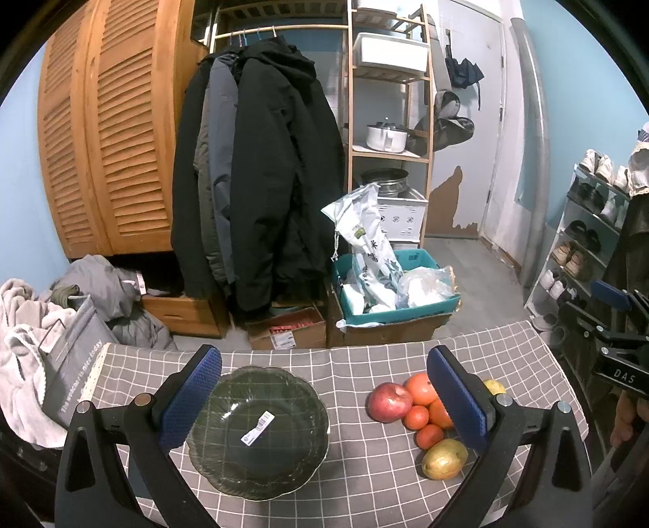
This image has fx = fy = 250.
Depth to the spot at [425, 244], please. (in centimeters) Approximately 171.6 centimetres.
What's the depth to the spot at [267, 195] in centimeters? Approximately 54.9 centimetres.
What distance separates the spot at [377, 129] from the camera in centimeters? Approximately 73.9 centimetres.
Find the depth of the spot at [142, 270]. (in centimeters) Approximately 88.6 centimetres.
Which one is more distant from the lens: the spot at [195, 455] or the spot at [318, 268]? The spot at [318, 268].
